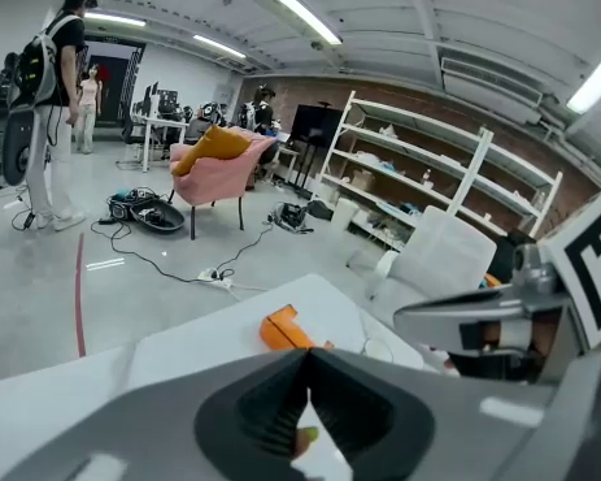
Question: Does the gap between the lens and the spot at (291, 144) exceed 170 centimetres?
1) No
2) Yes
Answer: 2

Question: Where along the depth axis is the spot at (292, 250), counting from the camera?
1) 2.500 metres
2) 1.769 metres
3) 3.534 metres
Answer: 2

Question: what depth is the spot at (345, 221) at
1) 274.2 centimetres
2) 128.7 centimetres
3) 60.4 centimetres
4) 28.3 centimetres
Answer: 1

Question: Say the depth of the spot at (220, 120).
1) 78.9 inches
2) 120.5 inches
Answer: 2

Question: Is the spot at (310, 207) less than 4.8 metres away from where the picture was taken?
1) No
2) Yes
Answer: 2

